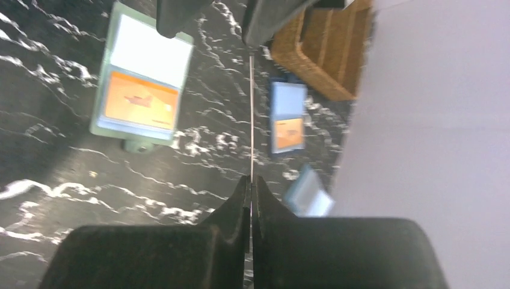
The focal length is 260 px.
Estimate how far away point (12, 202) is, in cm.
26.0
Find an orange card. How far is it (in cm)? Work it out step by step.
Pixel: (141, 100)
Endpoints: (108, 93), (176, 108)
Apparent size = sqrt((176 - 108)^2 + (108 - 93)^2) = 70 px
Physical size: about 8.5 cm
Depth = focal length * physical size / apparent size = 260 * 8.5 / 70 = 31.6 cm
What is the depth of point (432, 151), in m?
0.576
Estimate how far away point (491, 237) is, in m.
0.460
